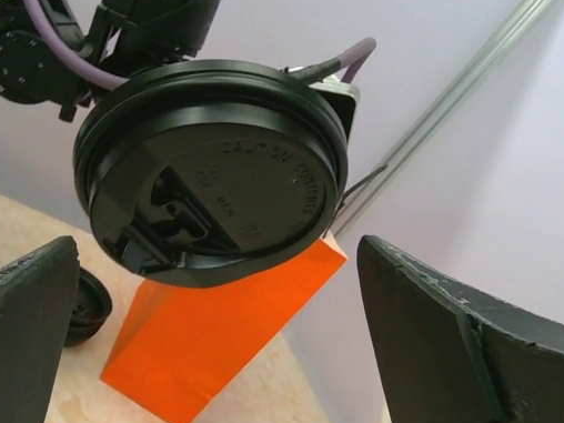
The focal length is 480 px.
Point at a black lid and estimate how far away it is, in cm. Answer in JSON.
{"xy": [209, 169], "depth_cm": 13.7}
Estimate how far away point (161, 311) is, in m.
0.485
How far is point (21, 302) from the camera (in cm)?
10.6
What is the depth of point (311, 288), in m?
0.472
